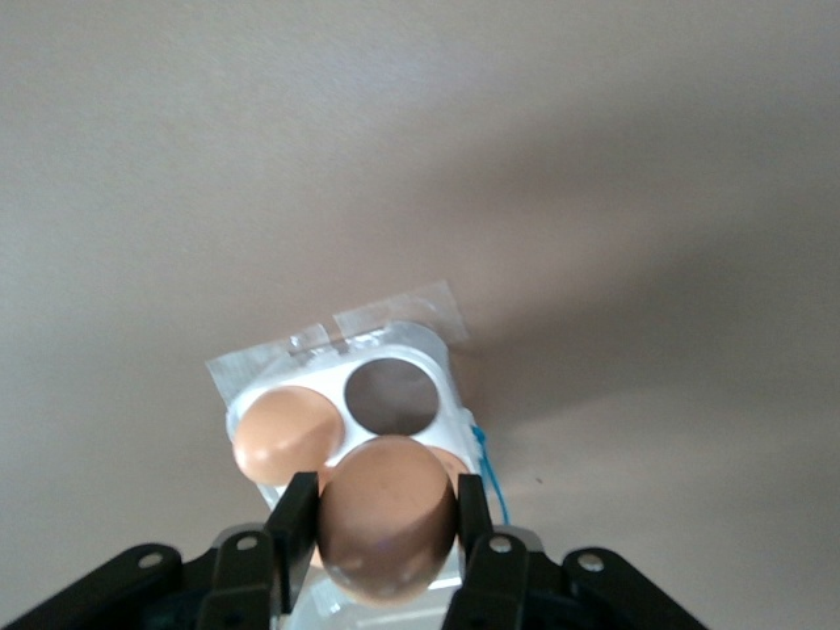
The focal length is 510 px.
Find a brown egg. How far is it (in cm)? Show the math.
Pixel: (389, 508)
Edges: (387, 436), (387, 604)
Apparent size = 604 − 436 = 168 px
Actual size ≈ 5.0 cm
Distance = focal length × actual size / apparent size = 510 × 5.0 / 168 = 15.2 cm
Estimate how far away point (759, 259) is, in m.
0.211
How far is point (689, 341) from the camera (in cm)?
22.7
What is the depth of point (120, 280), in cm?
24.6
